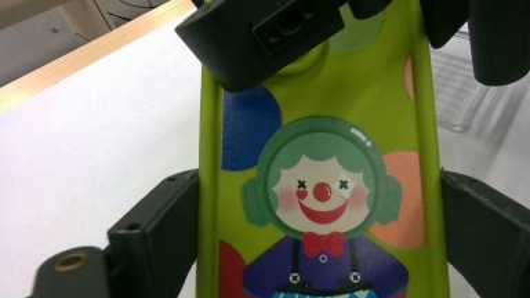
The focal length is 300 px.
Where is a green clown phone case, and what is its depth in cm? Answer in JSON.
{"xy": [322, 244], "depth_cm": 8.4}
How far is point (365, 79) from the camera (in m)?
0.09
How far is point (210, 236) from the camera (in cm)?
8.5
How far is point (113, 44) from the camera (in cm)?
39.1
